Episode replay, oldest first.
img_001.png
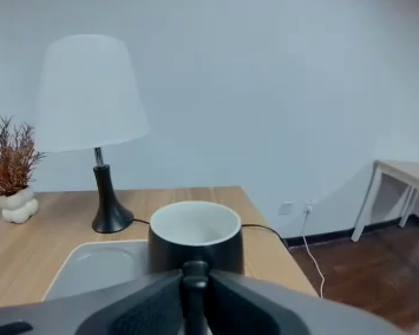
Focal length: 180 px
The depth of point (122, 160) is 97.6 cm.
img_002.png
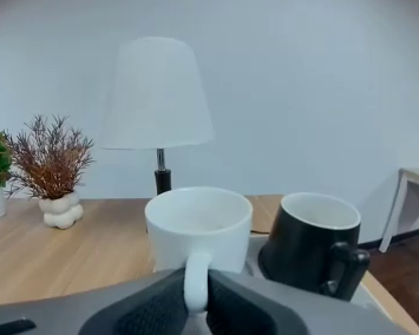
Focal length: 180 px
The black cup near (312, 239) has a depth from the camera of 11.5 cm.
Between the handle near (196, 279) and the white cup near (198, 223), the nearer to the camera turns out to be the handle.
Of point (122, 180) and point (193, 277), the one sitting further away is point (122, 180).
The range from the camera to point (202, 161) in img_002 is 102.4 cm.
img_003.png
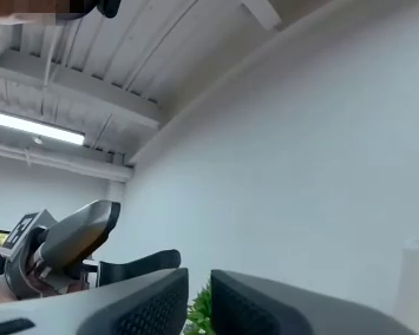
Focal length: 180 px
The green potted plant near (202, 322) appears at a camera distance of 43.9 cm.
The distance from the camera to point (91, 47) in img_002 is 85.6 cm.
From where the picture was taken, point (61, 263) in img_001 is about 22.8 cm away.
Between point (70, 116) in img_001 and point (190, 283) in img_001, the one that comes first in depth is point (190, 283) in img_001.
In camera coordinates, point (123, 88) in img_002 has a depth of 23.6 cm.
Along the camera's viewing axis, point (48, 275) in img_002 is 20.4 cm out.
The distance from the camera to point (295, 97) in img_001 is 95.3 cm.
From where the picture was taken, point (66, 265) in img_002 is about 23.8 cm away.
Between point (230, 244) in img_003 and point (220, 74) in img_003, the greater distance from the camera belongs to point (220, 74) in img_003.
